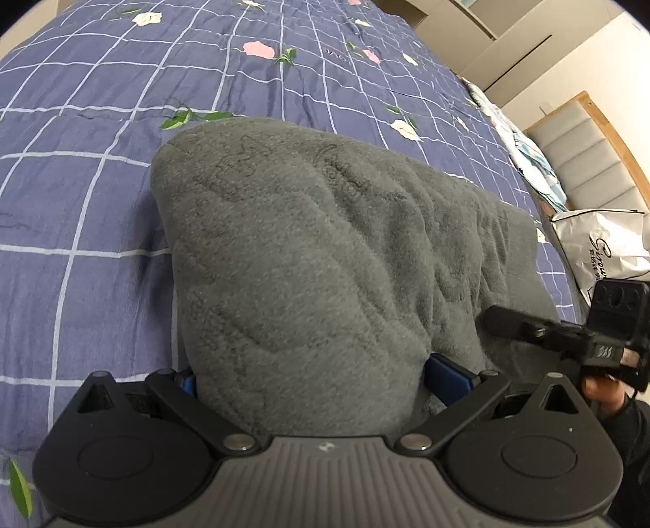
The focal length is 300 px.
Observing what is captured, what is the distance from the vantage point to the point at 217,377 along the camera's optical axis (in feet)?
0.314

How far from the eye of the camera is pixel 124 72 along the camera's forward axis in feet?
0.577

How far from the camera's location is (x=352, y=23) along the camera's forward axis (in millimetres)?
544

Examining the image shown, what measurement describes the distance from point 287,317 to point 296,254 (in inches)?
0.83

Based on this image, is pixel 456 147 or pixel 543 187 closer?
pixel 456 147

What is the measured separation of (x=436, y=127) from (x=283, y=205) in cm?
43.7

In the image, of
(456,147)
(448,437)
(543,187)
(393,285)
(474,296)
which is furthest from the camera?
(543,187)

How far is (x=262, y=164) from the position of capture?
0.106 m

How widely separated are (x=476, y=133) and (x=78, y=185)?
0.693 metres

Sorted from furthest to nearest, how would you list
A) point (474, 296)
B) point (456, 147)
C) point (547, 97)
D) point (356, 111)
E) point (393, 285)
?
point (547, 97), point (456, 147), point (356, 111), point (474, 296), point (393, 285)

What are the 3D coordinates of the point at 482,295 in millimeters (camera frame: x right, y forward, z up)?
(99, 176, -9)

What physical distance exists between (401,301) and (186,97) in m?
0.237

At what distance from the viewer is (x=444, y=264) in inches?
6.37

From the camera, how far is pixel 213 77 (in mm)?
225

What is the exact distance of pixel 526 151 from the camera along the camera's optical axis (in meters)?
0.955

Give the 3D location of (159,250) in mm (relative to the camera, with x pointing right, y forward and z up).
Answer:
(-96, 152, 18)

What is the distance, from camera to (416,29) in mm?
1195

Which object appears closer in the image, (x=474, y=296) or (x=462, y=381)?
(x=462, y=381)

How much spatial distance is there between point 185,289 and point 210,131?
0.067 metres

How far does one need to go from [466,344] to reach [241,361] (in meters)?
0.124

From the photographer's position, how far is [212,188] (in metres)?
0.101

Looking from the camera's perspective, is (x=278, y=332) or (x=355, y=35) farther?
(x=355, y=35)

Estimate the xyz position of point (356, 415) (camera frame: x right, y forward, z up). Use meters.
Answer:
(0.010, 0.101, -0.048)
